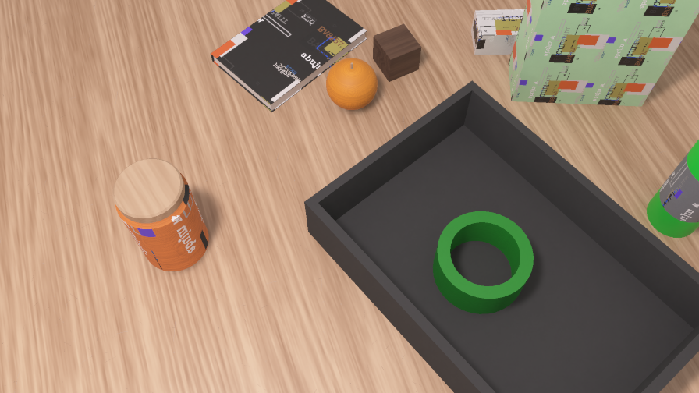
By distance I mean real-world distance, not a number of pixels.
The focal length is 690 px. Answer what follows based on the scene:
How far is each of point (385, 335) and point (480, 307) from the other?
0.108 metres

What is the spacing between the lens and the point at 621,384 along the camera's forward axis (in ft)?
2.382

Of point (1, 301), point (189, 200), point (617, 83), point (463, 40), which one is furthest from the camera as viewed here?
point (463, 40)

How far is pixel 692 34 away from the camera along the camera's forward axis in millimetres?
966

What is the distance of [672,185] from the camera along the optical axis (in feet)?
2.501

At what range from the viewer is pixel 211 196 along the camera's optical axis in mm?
843

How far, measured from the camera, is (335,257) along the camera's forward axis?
0.787 metres

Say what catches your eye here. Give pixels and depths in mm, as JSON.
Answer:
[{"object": "block", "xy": [396, 52], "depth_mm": 893}, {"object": "jar", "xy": [161, 214], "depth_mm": 681}]

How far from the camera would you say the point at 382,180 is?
2.738ft

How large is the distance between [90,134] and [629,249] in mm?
673

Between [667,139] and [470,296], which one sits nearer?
[470,296]

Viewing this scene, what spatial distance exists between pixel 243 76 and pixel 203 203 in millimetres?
188

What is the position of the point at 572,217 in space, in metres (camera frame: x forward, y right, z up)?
(0.816, 0.265, -0.025)

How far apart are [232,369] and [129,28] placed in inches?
20.56

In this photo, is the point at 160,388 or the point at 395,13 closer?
the point at 160,388

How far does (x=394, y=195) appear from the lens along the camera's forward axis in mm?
839

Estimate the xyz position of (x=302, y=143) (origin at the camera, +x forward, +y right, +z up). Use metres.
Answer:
(0.880, -0.061, 0.068)

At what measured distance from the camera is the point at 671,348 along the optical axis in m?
0.745
